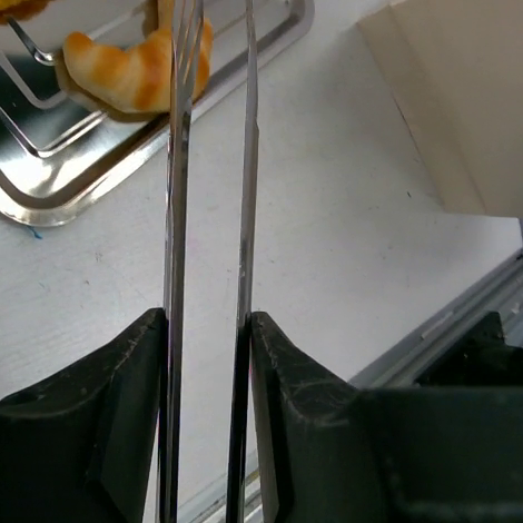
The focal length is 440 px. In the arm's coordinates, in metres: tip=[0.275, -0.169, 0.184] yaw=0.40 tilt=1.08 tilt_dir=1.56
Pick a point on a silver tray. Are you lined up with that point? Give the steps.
Silver tray: pixel (39, 147)
Going straight down, the gripper lands at: (60, 308)
Error right in the image ≈ -0.017 m
Error up in the image ≈ 0.105 m
Image right, in the arm's axes = (cos(yaw), sin(yaw)) = (cos(0.40), sin(0.40)) = (0.921, 0.389)
Image up, in the arm's axes = (-sin(yaw), cos(yaw)) = (-0.389, 0.921)
Move = error right × image right + error up × image up = -0.017 × (0.921, 0.389) + 0.105 × (-0.389, 0.921) = (-0.057, 0.090) m
New position = tip + move = (0.275, -0.169) + (-0.057, 0.090) = (0.218, -0.079) m
Distance to move = √((-0.057)² + 0.090²) = 0.107 m
Lined up (within 0.02 m)? 0.107 ≥ 0.02, so no
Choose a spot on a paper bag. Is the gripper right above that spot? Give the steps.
Paper bag: pixel (460, 99)
Going straight down, the gripper lands at: (60, 308)
Error right in the image ≈ 0.323 m
Error up in the image ≈ 0.192 m
Image right, in the arm's axes = (cos(yaw), sin(yaw)) = (cos(0.40), sin(0.40)) = (0.921, 0.389)
Image up, in the arm's axes = (-sin(yaw), cos(yaw)) = (-0.389, 0.921)
Move = error right × image right + error up × image up = 0.323 × (0.921, 0.389) + 0.192 × (-0.389, 0.921) = (0.223, 0.302) m
New position = tip + move = (0.275, -0.169) + (0.223, 0.302) = (0.498, 0.133) m
Distance to move = √(0.223² + 0.302²) = 0.375 m
Lined up (within 0.02 m)? 0.375 ≥ 0.02, so no
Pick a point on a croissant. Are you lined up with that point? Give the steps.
Croissant: pixel (128, 78)
Going straight down, the gripper lands at: (60, 308)
Error right in the image ≈ 0.028 m
Error up in the image ≈ 0.150 m
Image right, in the arm's axes = (cos(yaw), sin(yaw)) = (cos(0.40), sin(0.40)) = (0.921, 0.389)
Image up, in the arm's axes = (-sin(yaw), cos(yaw)) = (-0.389, 0.921)
Move = error right × image right + error up × image up = 0.028 × (0.921, 0.389) + 0.150 × (-0.389, 0.921) = (-0.033, 0.149) m
New position = tip + move = (0.275, -0.169) + (-0.033, 0.149) = (0.242, -0.020) m
Distance to move = √((-0.033)² + 0.149²) = 0.153 m
Lined up (within 0.02 m)? 0.153 ≥ 0.02, so no
